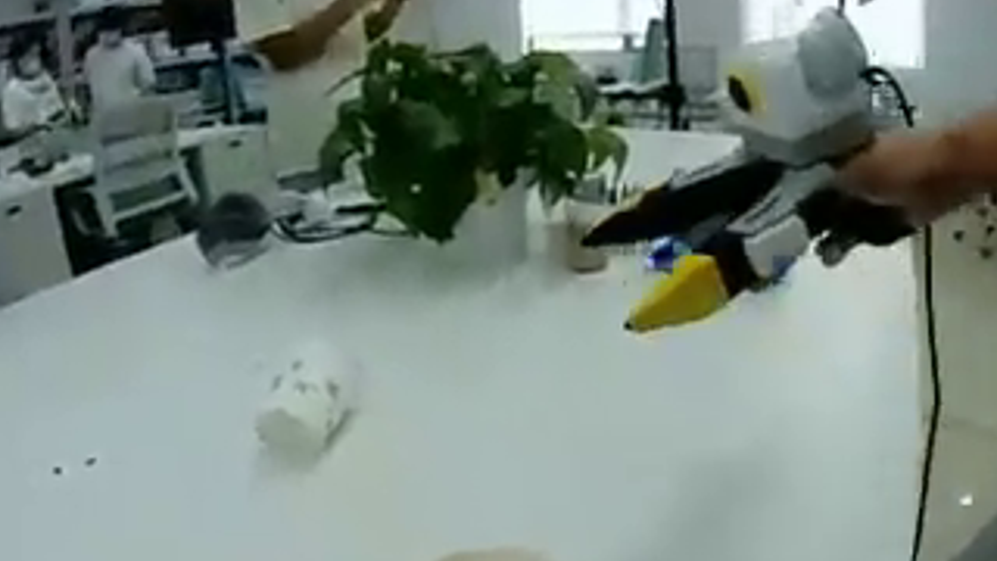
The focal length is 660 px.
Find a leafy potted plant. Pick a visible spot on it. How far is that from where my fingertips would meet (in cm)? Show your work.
Where the fingertips would meet: pixel (476, 559), depth: about 12.4 cm
Leafy potted plant: pixel (450, 132), depth: about 75.3 cm
Forward = object depth - fingertip depth = 75.3 - 12.4 = 62.9 cm
Right of the fingertips: about -4.3 cm
Down from the fingertips: about -25.3 cm
Straight-line distance = sqrt(forward^2 + right^2 + down^2) = sqrt(62.9^2 + (-4.3)^2 + (-25.3)^2) = 67.9 cm
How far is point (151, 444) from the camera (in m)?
0.52
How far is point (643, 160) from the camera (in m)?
1.53
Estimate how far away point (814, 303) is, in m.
0.70
